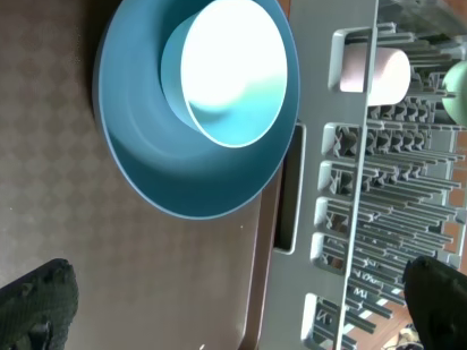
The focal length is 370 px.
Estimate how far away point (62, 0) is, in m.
0.246
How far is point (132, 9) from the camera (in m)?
0.252
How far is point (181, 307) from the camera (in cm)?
35.6
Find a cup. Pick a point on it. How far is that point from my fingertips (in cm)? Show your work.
Where the fingertips would meet: at (234, 277), depth ~ 9.5 cm
Cup: at (224, 71), depth ~ 34.7 cm
Forward = object depth - fingertip depth = 34.7 - 9.5 = 25.2 cm
Right of the fingertips ~ -1.1 cm
Down from the fingertips ~ -10.4 cm
Total distance = sqrt(forward**2 + right**2 + down**2) = sqrt(25.2**2 + (-1.1)**2 + (-10.4)**2) = 27.3 cm
